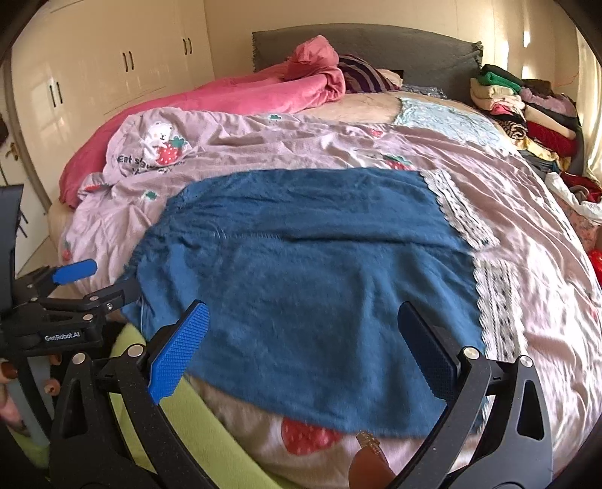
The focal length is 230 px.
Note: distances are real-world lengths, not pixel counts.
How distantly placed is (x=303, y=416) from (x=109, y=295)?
0.176 meters

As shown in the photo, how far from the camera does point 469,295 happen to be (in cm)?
19.7

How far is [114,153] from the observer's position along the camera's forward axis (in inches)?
17.73

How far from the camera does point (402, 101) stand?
3.238ft

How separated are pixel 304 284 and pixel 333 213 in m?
0.112

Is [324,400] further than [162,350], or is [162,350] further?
[324,400]

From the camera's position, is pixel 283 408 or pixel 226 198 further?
pixel 226 198

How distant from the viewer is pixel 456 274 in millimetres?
219

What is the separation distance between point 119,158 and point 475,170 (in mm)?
903

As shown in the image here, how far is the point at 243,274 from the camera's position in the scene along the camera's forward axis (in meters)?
0.246

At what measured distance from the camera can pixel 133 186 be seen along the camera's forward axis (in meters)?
0.449

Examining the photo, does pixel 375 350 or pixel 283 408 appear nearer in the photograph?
pixel 283 408

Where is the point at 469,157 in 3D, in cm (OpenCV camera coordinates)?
(43.3, -21.2, 45.0)

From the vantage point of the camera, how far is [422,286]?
207 mm

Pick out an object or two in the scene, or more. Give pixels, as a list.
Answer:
- lace strip (462, 218)

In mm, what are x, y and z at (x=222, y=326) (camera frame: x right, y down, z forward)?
(-78, 86, 210)

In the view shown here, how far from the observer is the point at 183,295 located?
225 mm
